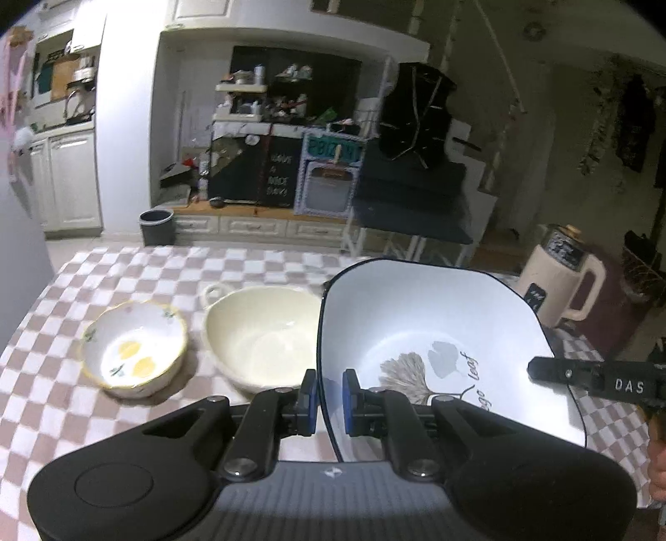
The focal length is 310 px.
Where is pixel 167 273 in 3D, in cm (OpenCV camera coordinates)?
(-29.7, -5.5, 50.5)

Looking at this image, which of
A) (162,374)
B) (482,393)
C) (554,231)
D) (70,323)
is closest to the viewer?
(482,393)

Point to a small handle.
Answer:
(209, 296)

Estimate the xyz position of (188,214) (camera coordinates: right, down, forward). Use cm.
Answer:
(-99.3, -61.2, 192.4)

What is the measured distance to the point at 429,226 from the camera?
196.6 cm

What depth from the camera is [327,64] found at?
176.1cm

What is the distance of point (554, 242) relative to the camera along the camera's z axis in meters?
0.535

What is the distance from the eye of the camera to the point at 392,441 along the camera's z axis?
7.1 cm

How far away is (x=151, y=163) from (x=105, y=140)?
0.398m

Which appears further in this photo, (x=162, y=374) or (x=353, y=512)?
(x=162, y=374)

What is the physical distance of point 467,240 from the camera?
1.954 m

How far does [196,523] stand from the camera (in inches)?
1.59

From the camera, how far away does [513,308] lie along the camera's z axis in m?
0.224

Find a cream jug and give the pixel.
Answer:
(562, 283)

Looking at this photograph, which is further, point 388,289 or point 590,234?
point 590,234

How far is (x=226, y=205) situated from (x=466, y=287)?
2095mm

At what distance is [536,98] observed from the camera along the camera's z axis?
1.811 m

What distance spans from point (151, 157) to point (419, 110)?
5.837 ft

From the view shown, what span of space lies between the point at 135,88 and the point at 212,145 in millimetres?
702
